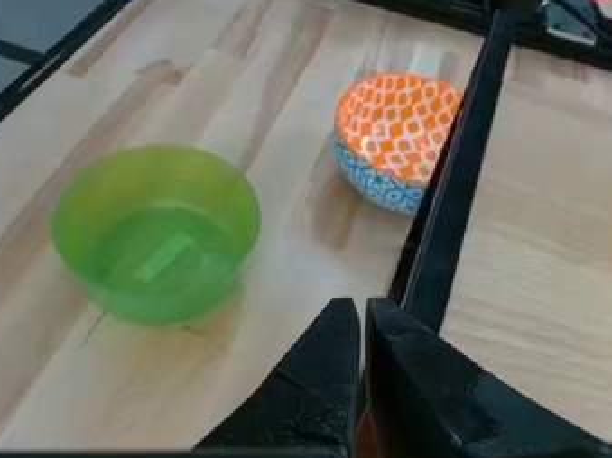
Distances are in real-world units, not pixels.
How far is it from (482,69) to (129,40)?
391mm

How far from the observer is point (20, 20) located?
204.2 centimetres

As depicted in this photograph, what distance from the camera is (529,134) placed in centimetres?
27.0

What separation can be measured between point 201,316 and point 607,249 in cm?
22.9

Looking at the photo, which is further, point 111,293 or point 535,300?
point 111,293

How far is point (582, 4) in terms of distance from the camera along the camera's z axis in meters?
0.626

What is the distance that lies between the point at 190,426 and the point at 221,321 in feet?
0.218

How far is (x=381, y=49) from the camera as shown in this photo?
0.574 m

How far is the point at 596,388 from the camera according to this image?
0.188 meters

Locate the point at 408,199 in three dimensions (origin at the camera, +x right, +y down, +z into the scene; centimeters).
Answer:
(6.8, -2.0, 39.0)

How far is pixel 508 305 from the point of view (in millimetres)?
206

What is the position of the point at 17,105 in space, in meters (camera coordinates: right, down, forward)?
(-0.226, -0.097, 0.462)

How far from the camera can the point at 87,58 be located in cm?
51.1

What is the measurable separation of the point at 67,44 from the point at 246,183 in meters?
0.262

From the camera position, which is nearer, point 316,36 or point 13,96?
point 13,96

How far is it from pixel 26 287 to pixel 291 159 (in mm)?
208

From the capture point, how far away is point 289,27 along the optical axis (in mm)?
583

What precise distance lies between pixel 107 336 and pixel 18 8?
214.0cm

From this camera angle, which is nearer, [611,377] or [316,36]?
[611,377]

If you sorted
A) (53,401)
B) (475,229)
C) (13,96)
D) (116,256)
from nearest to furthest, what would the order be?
1. (475,229)
2. (53,401)
3. (116,256)
4. (13,96)

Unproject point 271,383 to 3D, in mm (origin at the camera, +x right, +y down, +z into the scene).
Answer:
(-4, 19, 73)

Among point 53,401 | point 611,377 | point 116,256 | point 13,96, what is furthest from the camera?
point 13,96

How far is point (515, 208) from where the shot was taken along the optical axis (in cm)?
23.7
